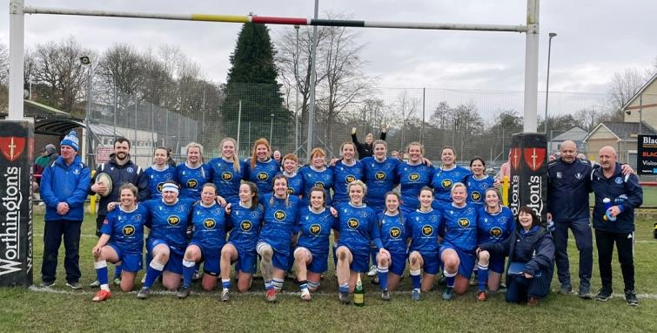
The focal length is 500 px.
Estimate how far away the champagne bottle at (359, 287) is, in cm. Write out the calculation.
Edges: (358, 273), (359, 306)
Real span ~ 33.0 cm
Apparent span = sqrt((359 - 358)**2 + (306 - 273)**2) = 33 px
Distance from the camera = focal length * real span / apparent span = 500 * 33.0 / 33 = 500.0 cm
